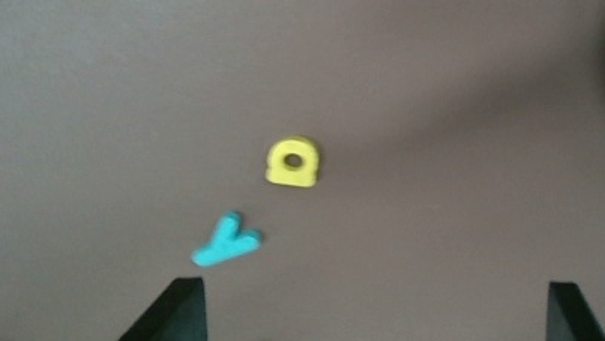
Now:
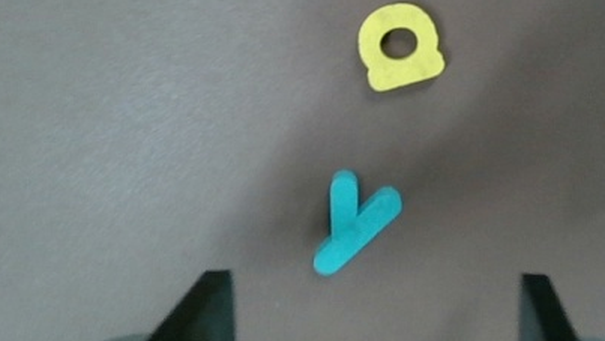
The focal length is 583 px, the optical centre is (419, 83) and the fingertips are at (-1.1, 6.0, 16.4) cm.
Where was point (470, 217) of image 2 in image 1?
[297, 265]
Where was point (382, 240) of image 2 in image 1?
[240, 259]
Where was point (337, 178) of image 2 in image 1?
[227, 217]
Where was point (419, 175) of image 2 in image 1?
[277, 232]
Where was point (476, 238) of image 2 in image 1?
[295, 277]
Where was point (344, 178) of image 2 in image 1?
[232, 219]
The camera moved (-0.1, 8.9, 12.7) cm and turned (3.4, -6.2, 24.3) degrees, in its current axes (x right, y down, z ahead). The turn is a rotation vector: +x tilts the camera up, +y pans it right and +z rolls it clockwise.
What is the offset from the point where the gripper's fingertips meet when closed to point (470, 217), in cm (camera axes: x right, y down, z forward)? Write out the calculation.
Match in image 1: (297, 265)
Lens distortion: small
With the camera's turn undone = (297, 265) rotated by (-3.4, 6.2, -24.3) degrees = (451, 323)
Shift in y = 323 − 217 = 106 px
Pixels from centre = 323 − 83 = 240 px
Depth = (focal length × move down − pixels from centre × move ahead) / shift = (583 × 8.9 − 240 × 12.7) / 106 = (5188.7 − 3048) / 106 = 2140.7 / 106 = 20.2 cm
Right of the camera = (x − centre x) × depth / focal length = (470 − 419) × 20.2 / 583 = 1.8 cm
Down from the camera = (y − centre y) × depth / focal length = (217 − 83) × 20.2 / 583 = 4.6 cm
Offset = (right, down, depth) − fingertips = (1.8, 4.6, 20.2) − (-1.1, 6.0, 16.4) = (2.9, -1.4, 3.8) cm
Between the fingers? no
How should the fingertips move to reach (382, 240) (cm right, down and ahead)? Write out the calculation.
Match in image 1: (240, 259)
Lens distortion: small
With the camera's turn undone = (240, 259) rotated by (-3.4, 6.2, -24.3) degrees = (397, 338)
Shift in y = 338 − 240 = 98 px
Pixels from centre = 338 − 83 = 255 px
Depth = (focal length × move down − pixels from centre × move ahead) / shift = (583 × 8.9 − 255 × 12.7) / 98 = (5188.7 − 3238.5) / 98 = 1950.2 / 98 = 19.9 cm
Right of the camera = (x − centre x) × depth / focal length = (382 − 419) × 19.9 / 583 = -1.3 cm
Down from the camera = (y − centre y) × depth / focal length = (240 − 83) × 19.9 / 583 = 5.4 cm
Offset = (right, down, depth) − fingertips = (-1.3, 5.4, 19.9) − (-1.1, 6.0, 16.4) = (-0.2, -0.6, 3.5) cm
Between the fingers? no
